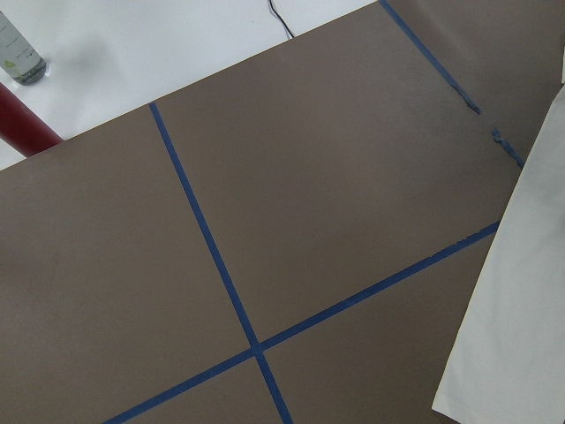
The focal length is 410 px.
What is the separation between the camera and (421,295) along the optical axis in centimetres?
47.6

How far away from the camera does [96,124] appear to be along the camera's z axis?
0.742 meters

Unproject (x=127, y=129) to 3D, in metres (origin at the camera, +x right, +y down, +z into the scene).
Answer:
(-0.231, -0.126, 0.609)

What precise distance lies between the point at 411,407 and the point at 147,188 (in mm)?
424

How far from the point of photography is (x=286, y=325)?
0.480 meters

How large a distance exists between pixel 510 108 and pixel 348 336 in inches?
14.95

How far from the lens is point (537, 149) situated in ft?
1.740

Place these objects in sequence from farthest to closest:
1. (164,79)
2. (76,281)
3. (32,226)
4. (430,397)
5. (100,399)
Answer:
(164,79), (32,226), (76,281), (100,399), (430,397)

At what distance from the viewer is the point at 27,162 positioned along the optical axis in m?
0.605

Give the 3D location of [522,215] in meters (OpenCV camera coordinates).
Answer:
(0.292, 0.001, 0.500)

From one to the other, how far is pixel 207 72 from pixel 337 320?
20.62 inches

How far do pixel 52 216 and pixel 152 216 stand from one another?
14.4 centimetres

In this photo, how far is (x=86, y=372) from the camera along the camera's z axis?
48.2cm

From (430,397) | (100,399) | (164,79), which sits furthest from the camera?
(164,79)

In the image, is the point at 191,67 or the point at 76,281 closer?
the point at 76,281

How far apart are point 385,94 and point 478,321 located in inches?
12.82

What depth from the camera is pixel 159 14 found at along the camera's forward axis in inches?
32.91

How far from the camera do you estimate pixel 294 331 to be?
1.562 ft

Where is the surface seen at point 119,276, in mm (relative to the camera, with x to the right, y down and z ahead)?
(-208, 80, 523)

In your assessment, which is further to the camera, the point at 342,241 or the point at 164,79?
the point at 164,79

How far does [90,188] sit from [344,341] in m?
0.401

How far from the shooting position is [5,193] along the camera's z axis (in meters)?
0.588
